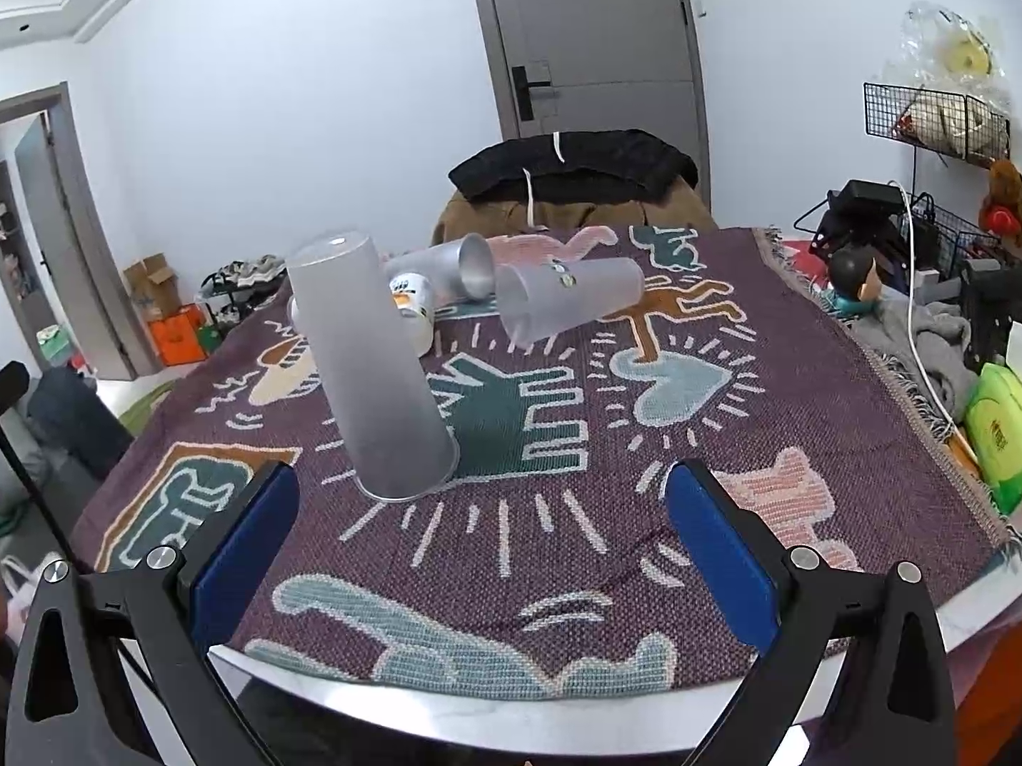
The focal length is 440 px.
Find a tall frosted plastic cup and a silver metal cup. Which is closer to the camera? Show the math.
Tall frosted plastic cup: pixel (373, 374), depth ≈ 26.5 cm
Silver metal cup: pixel (452, 268), depth ≈ 53.5 cm
Comparison: 26.5 < 53.5
Closer to the camera: tall frosted plastic cup
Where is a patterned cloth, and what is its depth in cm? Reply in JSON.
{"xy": [544, 532], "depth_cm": 25.8}
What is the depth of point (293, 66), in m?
1.584
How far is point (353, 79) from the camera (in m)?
1.615
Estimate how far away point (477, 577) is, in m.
0.237
